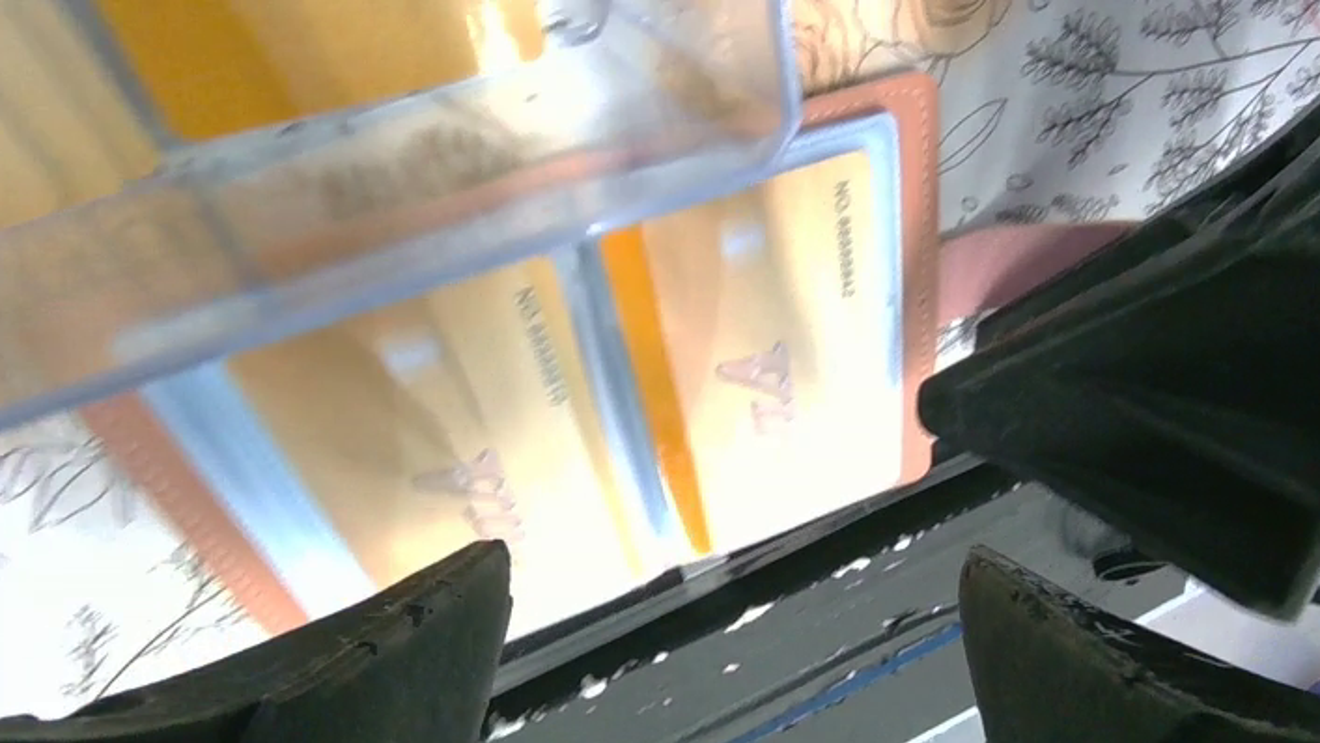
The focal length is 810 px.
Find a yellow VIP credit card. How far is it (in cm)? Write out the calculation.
Location: (424, 402)
Edge pixels: (329, 513), (596, 420)
Size in pixels = √((596 - 329)² + (513 - 420)²) = 283 px
True size ≈ 5.6 cm
Distance = focal length × true size / size in pixels = 810 × 5.6 / 283 = 16.0 cm
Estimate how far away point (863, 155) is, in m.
0.16
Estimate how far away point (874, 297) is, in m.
0.17
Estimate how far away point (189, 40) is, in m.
0.11
